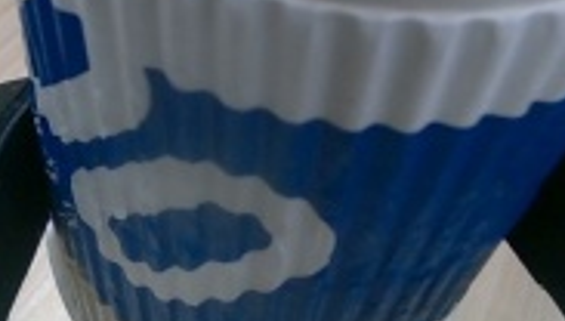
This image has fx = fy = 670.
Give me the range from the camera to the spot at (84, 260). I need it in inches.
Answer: About 3.3 inches.
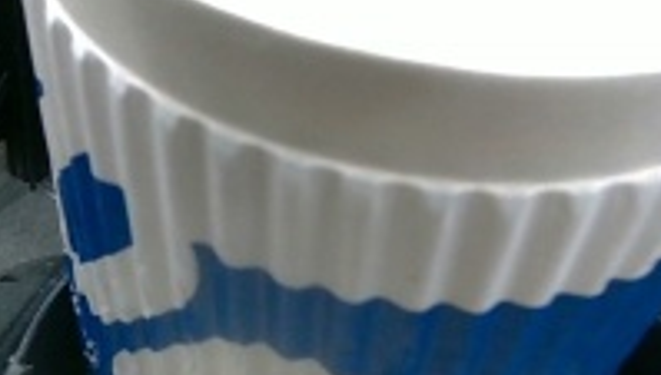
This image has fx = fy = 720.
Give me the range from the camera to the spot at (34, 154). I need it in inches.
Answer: About 64.9 inches.
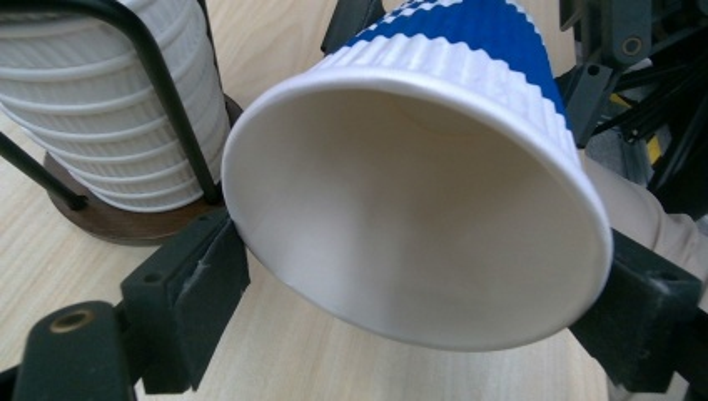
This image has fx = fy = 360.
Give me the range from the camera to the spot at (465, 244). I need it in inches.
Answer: About 4.0 inches.
